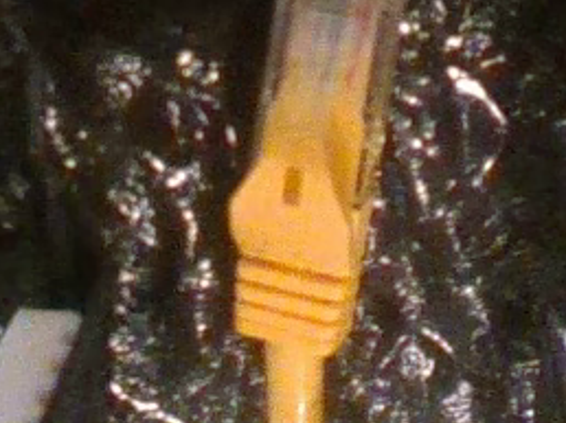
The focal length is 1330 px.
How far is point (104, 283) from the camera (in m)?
0.142
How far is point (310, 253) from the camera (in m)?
0.131
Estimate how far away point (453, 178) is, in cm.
14.2
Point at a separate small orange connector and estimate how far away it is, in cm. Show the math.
Location: (299, 211)
Endpoints: (239, 266), (358, 281)
Apparent size = √((358 − 239)² + (281 − 266)²) = 120 px
Physical size ≈ 1.2 cm
Depth = focal length × physical size / apparent size = 1330 × 1.2 / 120 = 13.3 cm
